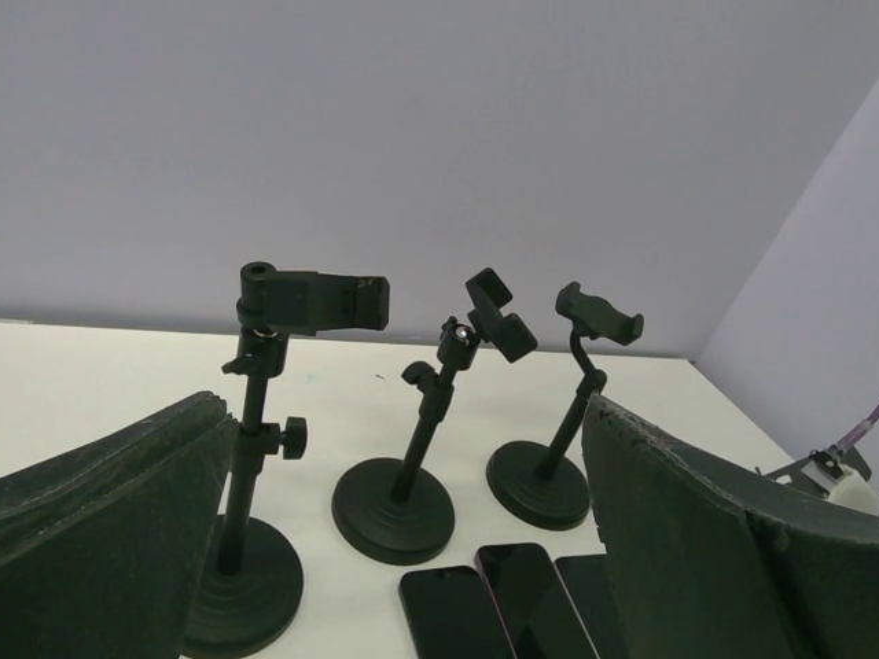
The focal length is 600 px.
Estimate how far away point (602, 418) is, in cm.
12.9
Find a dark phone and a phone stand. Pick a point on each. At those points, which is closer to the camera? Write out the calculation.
Dark phone: pixel (583, 570), depth ~ 53.6 cm
Phone stand: pixel (537, 483), depth ~ 60.6 cm
Compare the depths: 53.6 < 60.6
Closer: dark phone
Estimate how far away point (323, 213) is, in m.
0.662
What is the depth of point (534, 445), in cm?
65.7
